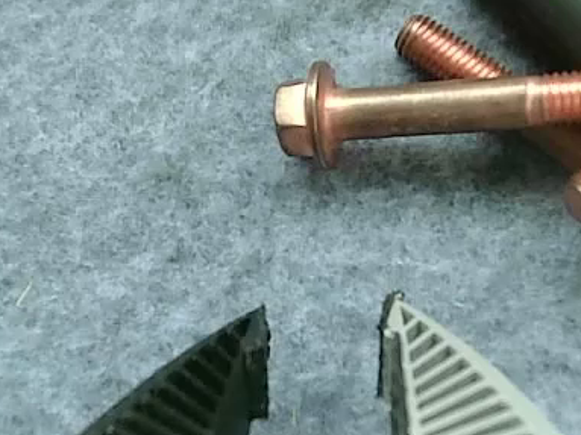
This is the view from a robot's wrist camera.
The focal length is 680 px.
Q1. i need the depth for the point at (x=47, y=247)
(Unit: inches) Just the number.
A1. 6

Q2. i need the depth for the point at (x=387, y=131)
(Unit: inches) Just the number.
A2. 5

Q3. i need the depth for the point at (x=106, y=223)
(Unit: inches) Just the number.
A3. 6

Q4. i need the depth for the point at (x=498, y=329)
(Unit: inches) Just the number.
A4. 5

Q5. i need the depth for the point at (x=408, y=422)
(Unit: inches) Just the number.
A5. 4

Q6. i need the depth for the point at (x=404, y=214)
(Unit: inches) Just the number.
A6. 5

